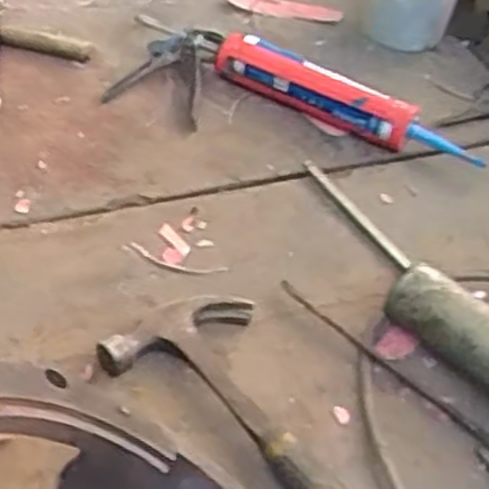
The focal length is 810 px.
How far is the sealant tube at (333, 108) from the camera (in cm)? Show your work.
Edges: (217, 47), (484, 165)
Physical size ~ 33.9 cm
Size in the image = sqrt((484 - 217)**2 + (165 - 47)**2) = 292 px
Depth = focal length * physical size / size in the image = 810 * 33.9 / 292 = 94.0 cm
